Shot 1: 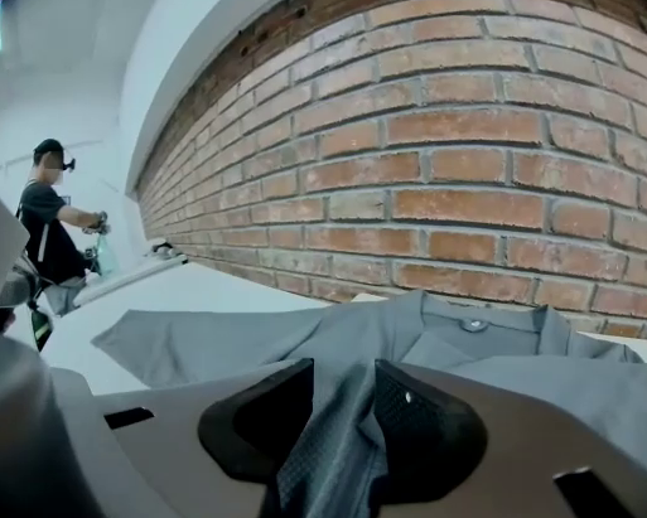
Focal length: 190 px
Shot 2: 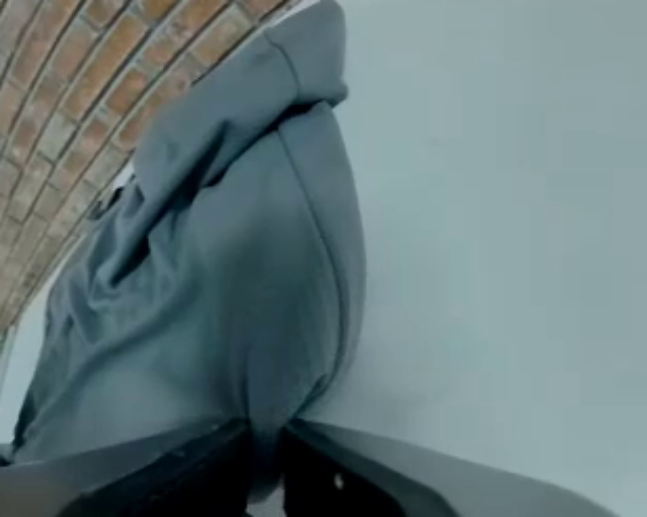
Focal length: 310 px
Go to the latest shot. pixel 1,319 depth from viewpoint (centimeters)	85.7
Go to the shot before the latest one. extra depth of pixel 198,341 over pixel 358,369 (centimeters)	9.8
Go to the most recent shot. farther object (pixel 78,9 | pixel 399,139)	pixel 78,9
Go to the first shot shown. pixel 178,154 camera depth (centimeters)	70.3
